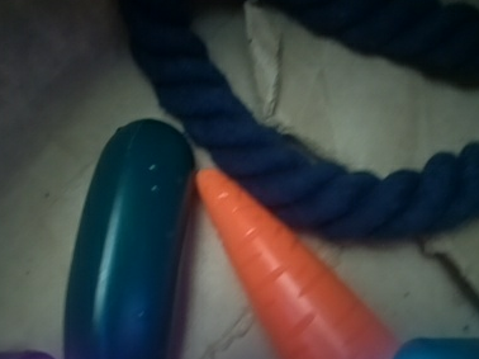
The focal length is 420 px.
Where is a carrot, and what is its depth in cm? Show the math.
Pixel: (335, 346)
Edges: (277, 352), (358, 300)
Apparent size = √((358 - 277)² + (352 - 300)²) = 96 px
Physical size ≈ 2.2 cm
Depth = focal length × physical size / apparent size = 420 × 2.2 / 96 = 9.6 cm
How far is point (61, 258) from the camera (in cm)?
11.4
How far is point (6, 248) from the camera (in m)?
0.11
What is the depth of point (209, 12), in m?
0.12
